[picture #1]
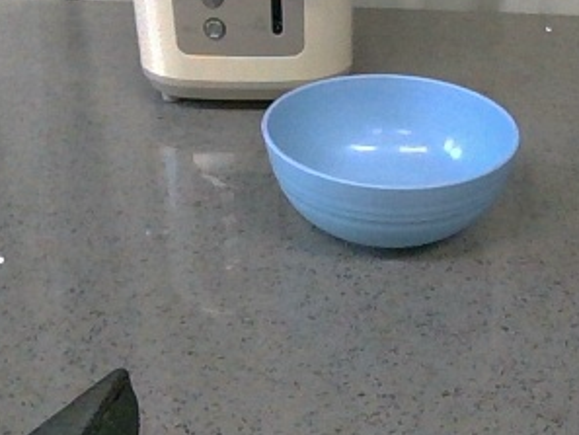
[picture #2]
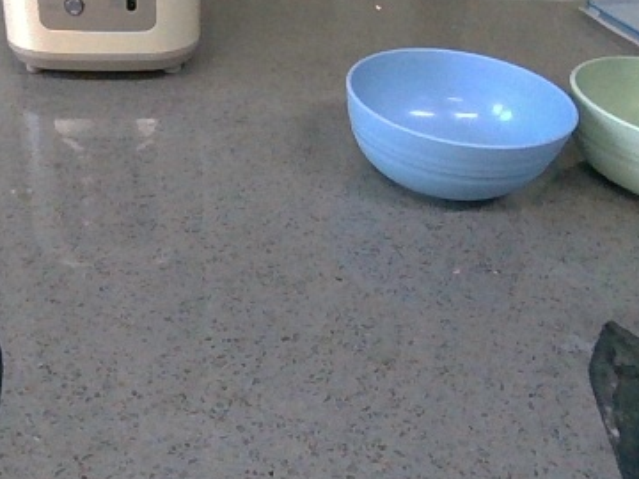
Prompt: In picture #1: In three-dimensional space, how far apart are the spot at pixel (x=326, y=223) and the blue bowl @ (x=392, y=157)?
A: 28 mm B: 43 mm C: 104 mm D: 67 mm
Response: C

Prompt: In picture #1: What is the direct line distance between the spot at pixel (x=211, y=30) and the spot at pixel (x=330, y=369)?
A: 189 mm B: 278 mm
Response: B

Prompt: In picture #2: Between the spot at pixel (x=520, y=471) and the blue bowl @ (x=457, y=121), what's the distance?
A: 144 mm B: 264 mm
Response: B

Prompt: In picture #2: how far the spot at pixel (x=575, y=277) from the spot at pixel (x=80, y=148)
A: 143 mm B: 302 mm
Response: B

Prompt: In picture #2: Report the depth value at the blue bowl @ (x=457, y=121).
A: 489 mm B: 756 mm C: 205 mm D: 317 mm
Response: A

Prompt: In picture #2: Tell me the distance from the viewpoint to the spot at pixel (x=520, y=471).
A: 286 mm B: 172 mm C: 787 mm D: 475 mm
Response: A

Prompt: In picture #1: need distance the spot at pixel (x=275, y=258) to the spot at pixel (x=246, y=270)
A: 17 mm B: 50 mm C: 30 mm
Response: A

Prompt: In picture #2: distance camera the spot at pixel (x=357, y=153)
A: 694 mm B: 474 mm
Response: B

